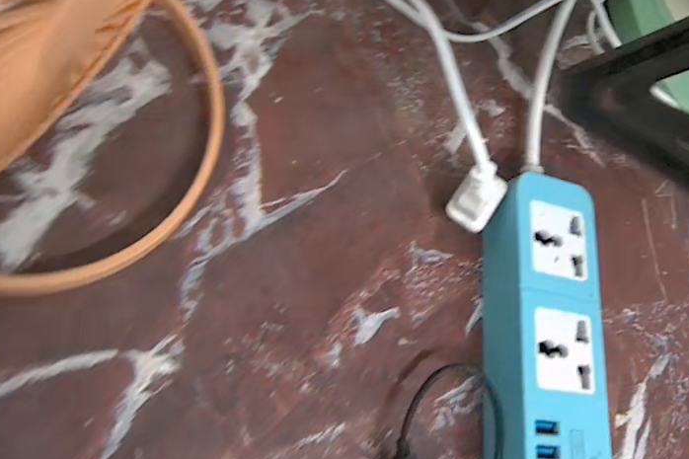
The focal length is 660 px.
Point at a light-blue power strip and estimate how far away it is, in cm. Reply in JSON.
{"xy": [540, 237], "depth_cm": 32.8}
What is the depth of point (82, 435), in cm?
22.9
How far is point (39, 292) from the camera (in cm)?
23.4
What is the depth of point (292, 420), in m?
0.266
